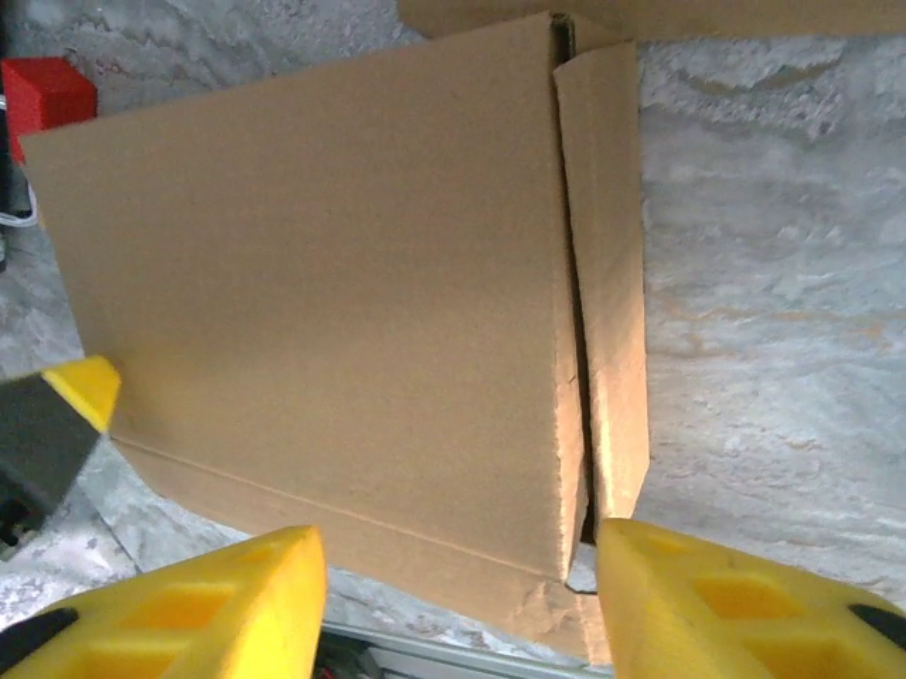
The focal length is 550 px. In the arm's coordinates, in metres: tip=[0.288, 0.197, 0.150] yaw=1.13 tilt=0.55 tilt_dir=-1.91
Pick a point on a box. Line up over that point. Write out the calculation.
Box: pixel (337, 268)
Spot straight below the gripper: (600, 356)
Offset right in the image ≈ -0.087 m
Offset up in the image ≈ 0.011 m
Image right, in the arm's axes = (cos(yaw), sin(yaw)) = (cos(1.13), sin(1.13)) = (0.427, 0.904)
Image up, in the arm's axes = (-sin(yaw), cos(yaw)) = (-0.904, 0.427)
Move = offset right × image right + offset up × image up = -0.087 × (0.427, 0.904) + 0.011 × (-0.904, 0.427) = (-0.047, -0.074) m
New position = tip + move = (0.288, 0.197) + (-0.047, -0.074) = (0.241, 0.123) m
Distance to move = √((-0.047)² + (-0.074)²) = 0.088 m
Lined up already (within 0.02 m)? 0.088 ≥ 0.02, so no
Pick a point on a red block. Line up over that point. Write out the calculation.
Red block: pixel (48, 95)
Spot straight below the gripper: (600, 356)
Offset right in the image ≈ -0.299 m
Offset up in the image ≈ 0.057 m
Image right, in the arm's axes = (cos(yaw), sin(yaw)) = (cos(1.13), sin(1.13)) = (0.427, 0.904)
Image up, in the arm's axes = (-sin(yaw), cos(yaw)) = (-0.904, 0.427)
Move = offset right × image right + offset up × image up = -0.299 × (0.427, 0.904) + 0.057 × (-0.904, 0.427) = (-0.179, -0.246) m
New position = tip + move = (0.288, 0.197) + (-0.179, -0.246) = (0.109, -0.049) m
Distance to move = √((-0.179)² + (-0.246)²) = 0.304 m
Lined up already (within 0.02 m)? 0.304 ≥ 0.02, so no
